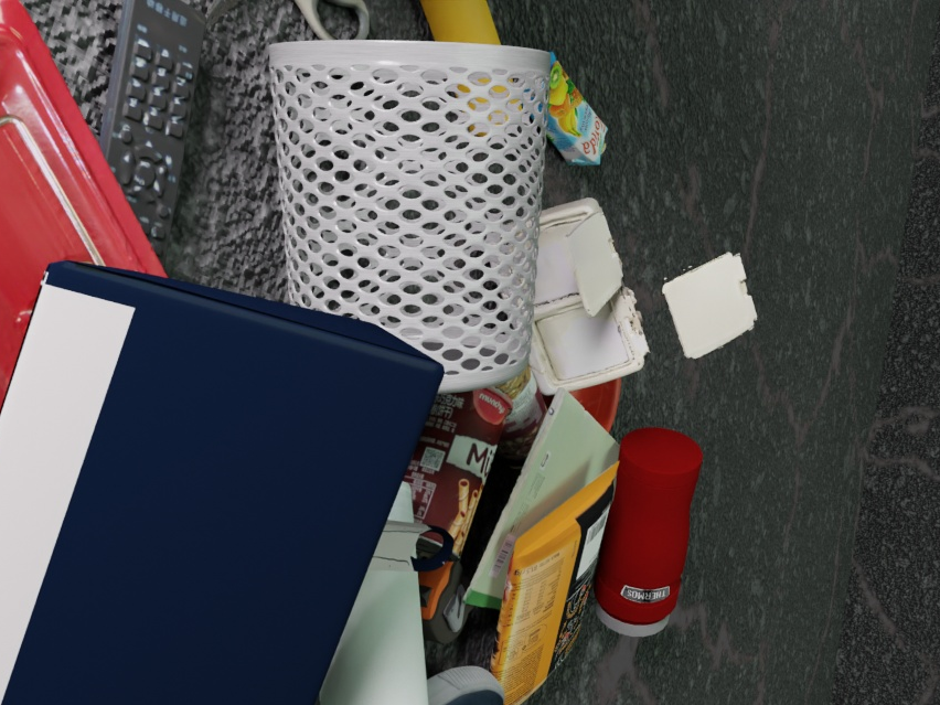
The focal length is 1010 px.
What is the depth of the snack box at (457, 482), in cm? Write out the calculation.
Opposite edges: (506, 396), (454, 553)
Real size parallel to the image plane: about 11.8 cm
Size in the image = sqrt((506 - 454)^2 + (553 - 396)^2) = 165 px
Depth = focal length * real size / size in the image = 1010 * 11.8 / 165 = 72.2 cm
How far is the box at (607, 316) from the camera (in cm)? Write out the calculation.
Opposite edges: (533, 302), (754, 304)
Real size parallel to the image plane: about 16.6 cm
Size in the image = sqrt((754 - 533)^2 + (304 - 302)^2) = 221 px
Depth = focal length * real size / size in the image = 1010 * 16.6 / 221 = 75.9 cm
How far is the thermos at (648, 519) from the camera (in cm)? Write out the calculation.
Opposite edges: (665, 429), (629, 636)
Real size parallel to the image plane: about 20.5 cm
Size in the image = sqrt((665 - 629)^2 + (636 - 429)^2) = 210 px
Depth = focal length * real size / size in the image = 1010 * 20.5 / 210 = 98.6 cm
